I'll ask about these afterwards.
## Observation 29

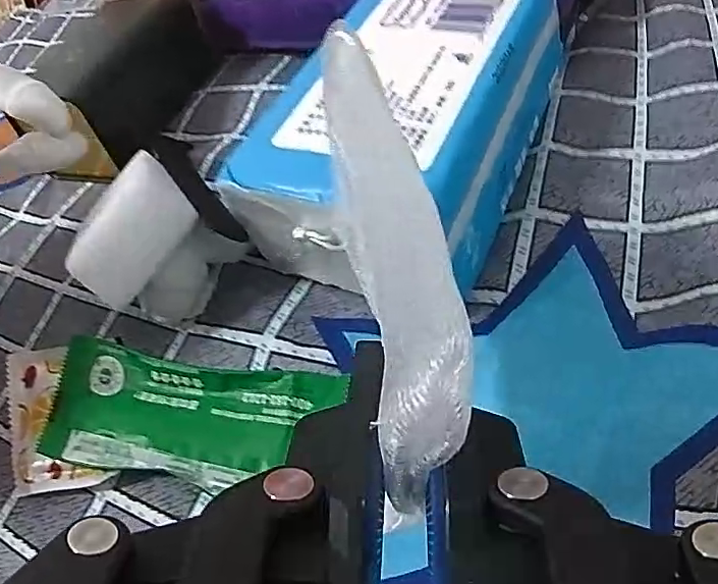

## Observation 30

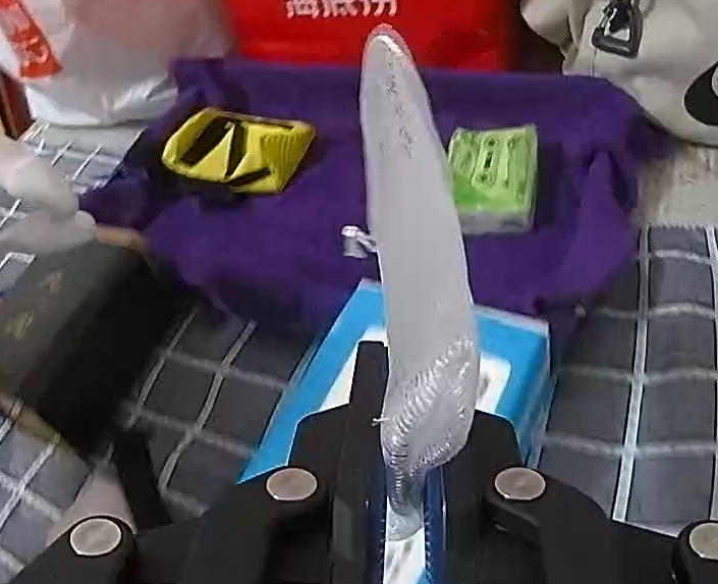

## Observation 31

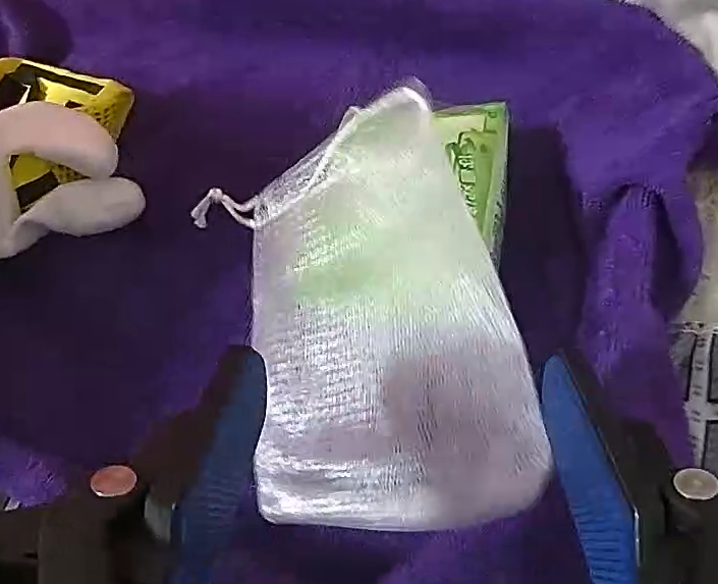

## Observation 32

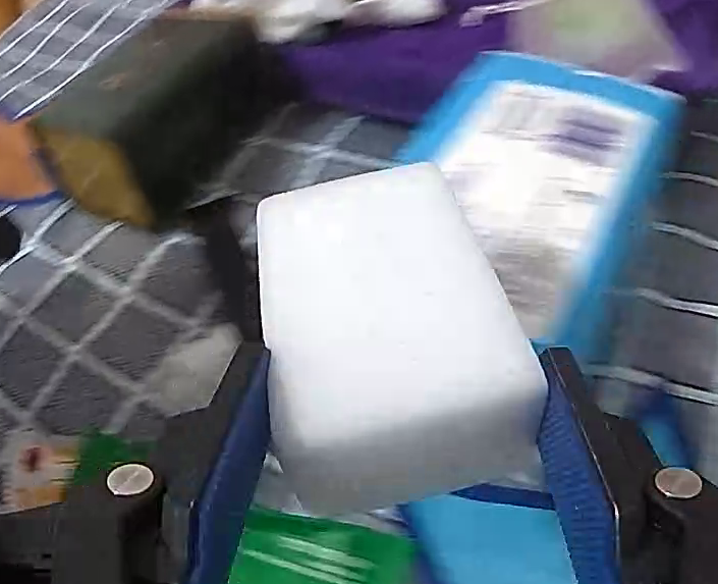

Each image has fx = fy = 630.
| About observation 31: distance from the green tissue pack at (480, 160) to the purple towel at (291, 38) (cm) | 11.1 |
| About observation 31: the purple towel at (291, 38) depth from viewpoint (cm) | 24.1 |
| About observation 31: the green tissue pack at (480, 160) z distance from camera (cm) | 17.7 |
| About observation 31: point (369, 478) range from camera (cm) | 15.8 |
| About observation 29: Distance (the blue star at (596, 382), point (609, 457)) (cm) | 2.7 |
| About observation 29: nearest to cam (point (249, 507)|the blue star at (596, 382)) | point (249, 507) |
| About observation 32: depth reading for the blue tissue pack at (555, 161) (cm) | 21.1 |
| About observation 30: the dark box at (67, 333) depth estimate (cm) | 29.9 |
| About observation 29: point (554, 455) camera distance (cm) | 18.1 |
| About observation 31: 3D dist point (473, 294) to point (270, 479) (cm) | 7.9 |
